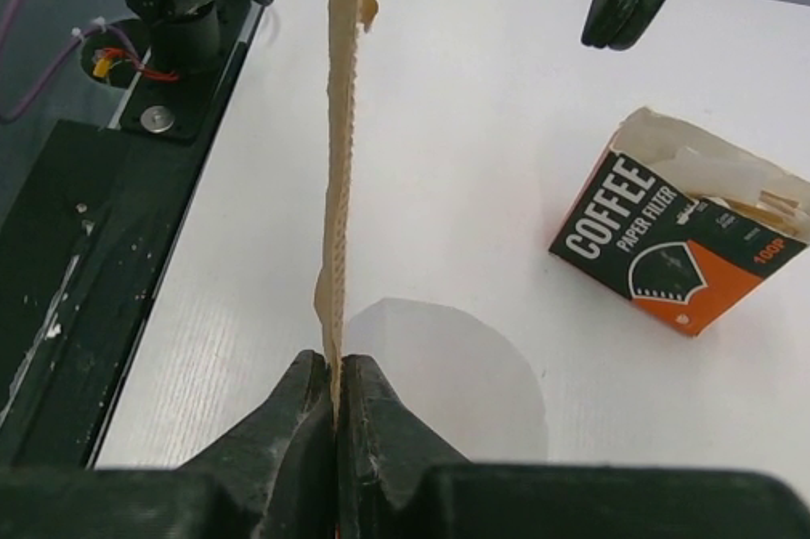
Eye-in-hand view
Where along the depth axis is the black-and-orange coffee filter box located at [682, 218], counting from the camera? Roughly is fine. Approx. 16 in
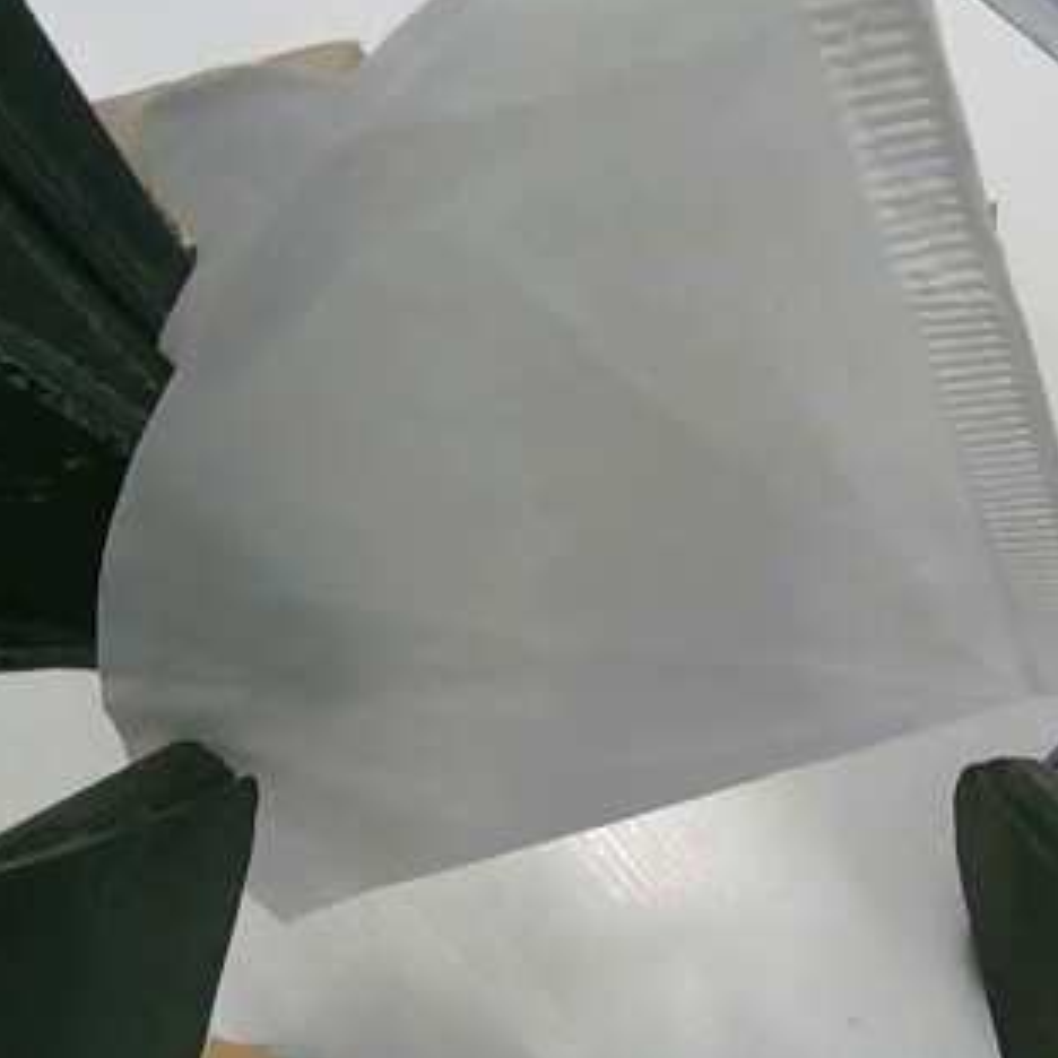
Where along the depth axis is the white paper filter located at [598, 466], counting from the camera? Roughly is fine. Approx. 5 in
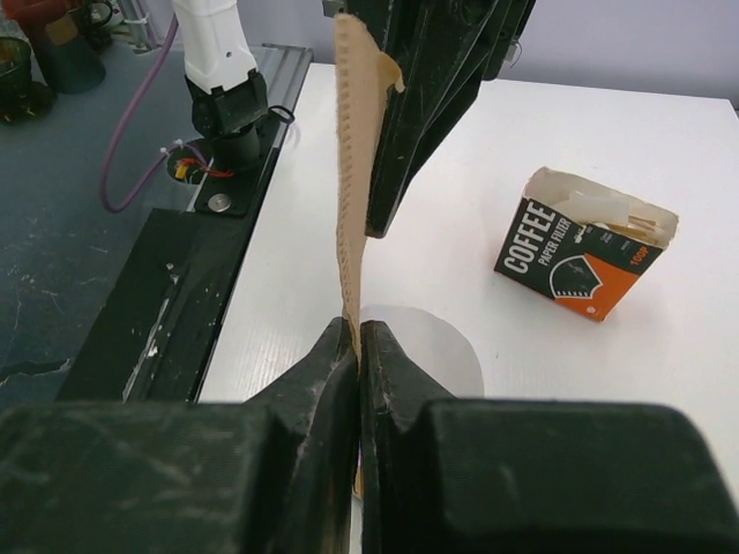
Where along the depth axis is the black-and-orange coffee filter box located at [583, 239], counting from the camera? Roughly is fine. Approx. 17 in
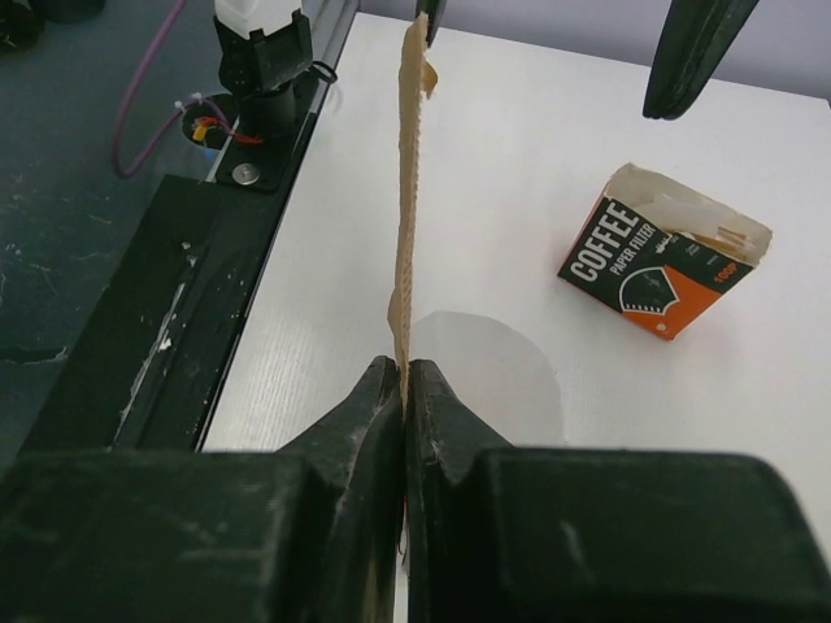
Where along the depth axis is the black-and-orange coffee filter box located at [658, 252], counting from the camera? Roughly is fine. Approx. 17 in
